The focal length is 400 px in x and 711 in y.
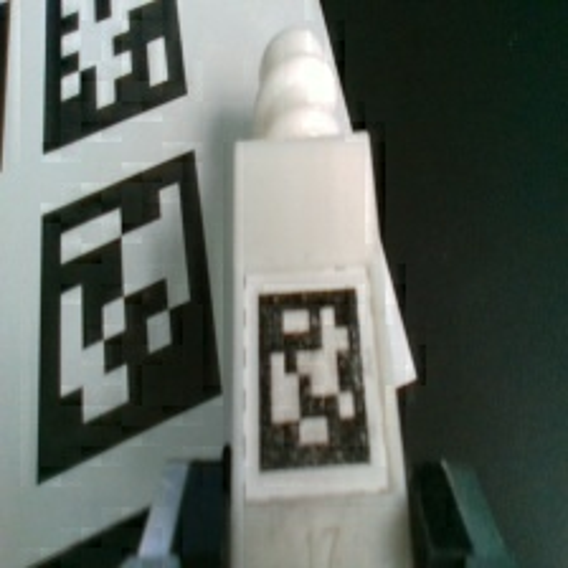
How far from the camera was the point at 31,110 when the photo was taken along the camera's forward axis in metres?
0.137

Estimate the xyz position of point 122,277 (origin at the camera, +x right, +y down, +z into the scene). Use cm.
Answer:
(-4.8, 0.0, 11.7)

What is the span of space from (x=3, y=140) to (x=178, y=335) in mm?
77

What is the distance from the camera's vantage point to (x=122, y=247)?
120 millimetres

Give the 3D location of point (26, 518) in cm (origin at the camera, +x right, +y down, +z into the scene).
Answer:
(-6.5, 3.3, 9.9)

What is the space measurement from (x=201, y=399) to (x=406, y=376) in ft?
0.178

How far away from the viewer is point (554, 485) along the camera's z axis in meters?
0.097

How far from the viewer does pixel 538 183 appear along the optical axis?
0.122m

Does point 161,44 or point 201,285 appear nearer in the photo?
point 201,285

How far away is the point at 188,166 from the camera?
12.7 cm

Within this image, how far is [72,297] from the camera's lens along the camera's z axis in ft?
0.380

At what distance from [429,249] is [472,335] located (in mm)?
18

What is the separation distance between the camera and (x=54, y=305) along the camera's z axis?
11.5 cm

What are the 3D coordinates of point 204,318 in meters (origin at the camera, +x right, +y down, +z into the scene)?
(-0.024, 0.006, 0.112)

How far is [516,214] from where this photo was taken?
0.390 ft

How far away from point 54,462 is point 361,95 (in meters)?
0.109

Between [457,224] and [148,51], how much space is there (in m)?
0.109

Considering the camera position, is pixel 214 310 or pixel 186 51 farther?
pixel 186 51

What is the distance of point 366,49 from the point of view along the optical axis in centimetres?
14.0

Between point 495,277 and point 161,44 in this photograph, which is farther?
point 161,44

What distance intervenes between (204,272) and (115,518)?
0.139 ft
